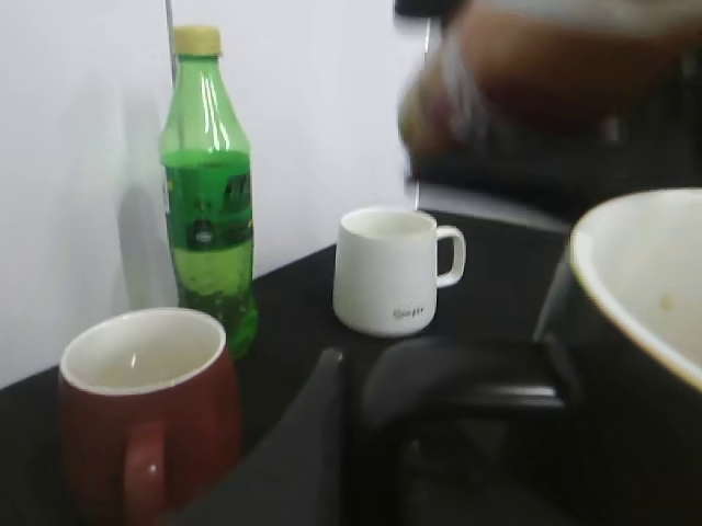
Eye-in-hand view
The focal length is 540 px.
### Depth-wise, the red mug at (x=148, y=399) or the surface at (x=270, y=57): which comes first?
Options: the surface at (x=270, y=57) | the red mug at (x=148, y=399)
the red mug at (x=148, y=399)

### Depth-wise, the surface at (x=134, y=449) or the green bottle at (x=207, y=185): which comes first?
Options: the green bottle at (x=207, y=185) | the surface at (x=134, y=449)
the surface at (x=134, y=449)

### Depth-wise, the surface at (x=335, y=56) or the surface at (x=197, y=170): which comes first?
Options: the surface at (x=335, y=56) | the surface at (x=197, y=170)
the surface at (x=197, y=170)

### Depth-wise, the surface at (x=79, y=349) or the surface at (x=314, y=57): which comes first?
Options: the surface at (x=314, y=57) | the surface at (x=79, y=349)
the surface at (x=79, y=349)

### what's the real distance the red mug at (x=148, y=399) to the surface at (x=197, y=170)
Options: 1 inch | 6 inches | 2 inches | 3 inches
6 inches

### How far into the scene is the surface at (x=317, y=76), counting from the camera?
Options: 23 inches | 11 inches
23 inches

